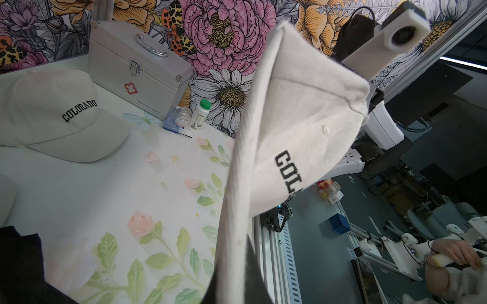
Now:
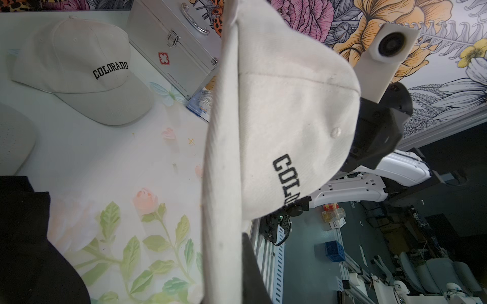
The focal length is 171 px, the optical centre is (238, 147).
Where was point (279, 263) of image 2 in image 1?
[288, 249]
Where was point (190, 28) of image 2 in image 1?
[149, 54]
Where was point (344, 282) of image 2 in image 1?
[355, 250]
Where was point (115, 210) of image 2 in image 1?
[111, 240]
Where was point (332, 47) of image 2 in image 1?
hidden
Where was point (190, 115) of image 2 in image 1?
[168, 134]
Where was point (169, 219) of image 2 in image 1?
[167, 234]
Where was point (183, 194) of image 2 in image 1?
[177, 209]
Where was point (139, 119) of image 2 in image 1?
[118, 149]
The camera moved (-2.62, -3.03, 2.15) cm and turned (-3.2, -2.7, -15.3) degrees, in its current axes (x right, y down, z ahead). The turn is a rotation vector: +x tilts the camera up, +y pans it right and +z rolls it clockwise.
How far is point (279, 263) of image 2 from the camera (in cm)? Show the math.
In image 1: (288, 249)
Lens distortion: small, but non-square pixels can throw off triangulation
Depth by eye ≈ 51.6 cm
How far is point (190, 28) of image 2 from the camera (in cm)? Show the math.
In image 1: (149, 54)
Lens distortion: small, but non-square pixels can throw off triangulation
Depth by eye ≈ 46.6 cm
